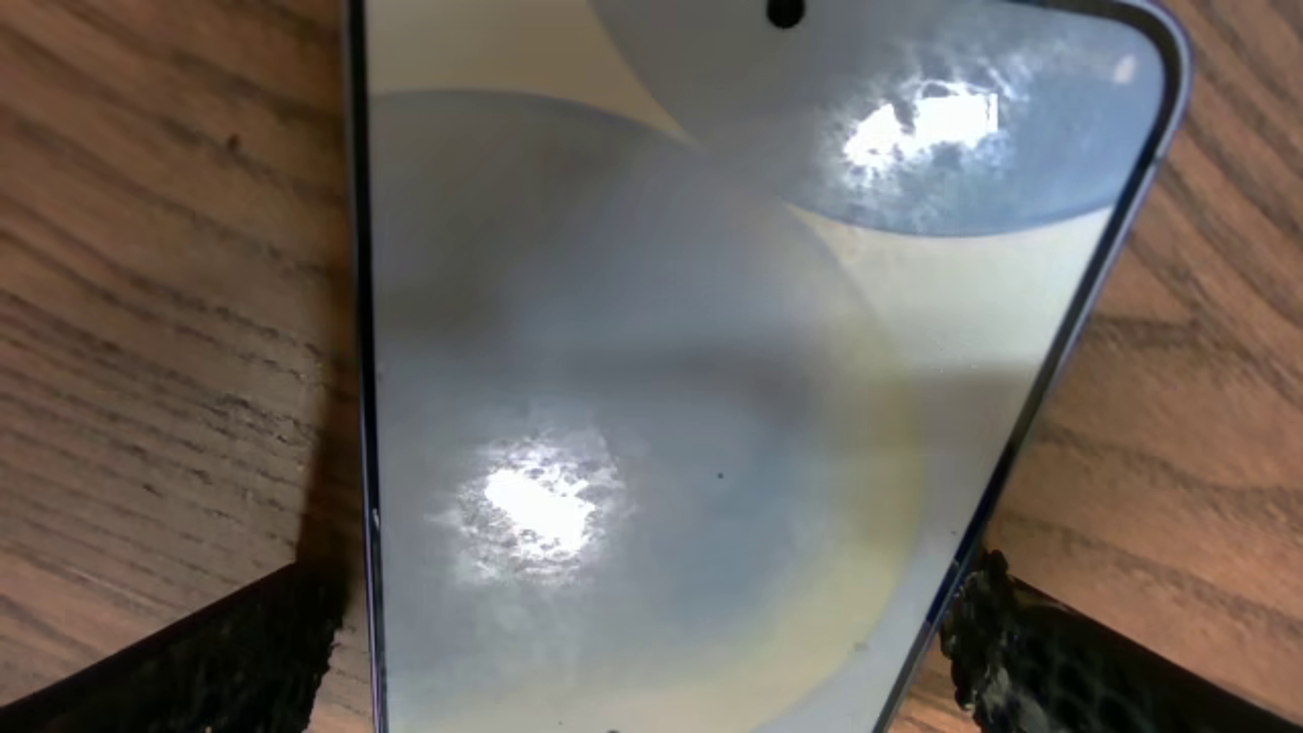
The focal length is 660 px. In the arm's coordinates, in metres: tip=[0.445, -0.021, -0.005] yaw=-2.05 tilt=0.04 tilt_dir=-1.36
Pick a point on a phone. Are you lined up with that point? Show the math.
Phone: at (744, 216)
Going straight down, the gripper lands at: (646, 599)
Gap right in the image ≈ 0.009 m
Gap up in the image ≈ 0.056 m
Image right, in the arm's axes = (cos(yaw), sin(yaw)) = (cos(-2.05), sin(-2.05)) = (-0.461, -0.887)
Image up, in the arm's axes = (-sin(yaw), cos(yaw)) = (0.887, -0.461)
Move = gap right × image right + gap up × image up = 0.009 × (-0.461, -0.887) + 0.056 × (0.887, -0.461) = (0.046, -0.034) m
Goal = tip + move = (0.445, -0.021) + (0.046, -0.034) = (0.491, -0.055) m
Length of the move = √(0.046² + (-0.034)²) = 0.057 m
Lined up (within 0.02 m)? 0.057 ≥ 0.02, so no
